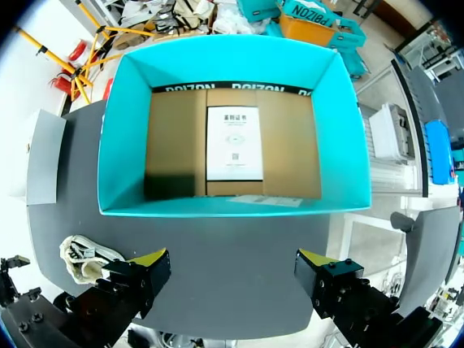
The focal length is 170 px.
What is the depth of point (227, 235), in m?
0.35
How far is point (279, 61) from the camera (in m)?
0.24
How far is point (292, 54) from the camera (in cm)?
22.0
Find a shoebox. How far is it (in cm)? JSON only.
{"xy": [224, 61], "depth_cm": 25.2}
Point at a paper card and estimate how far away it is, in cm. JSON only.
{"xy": [235, 143], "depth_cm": 34.5}
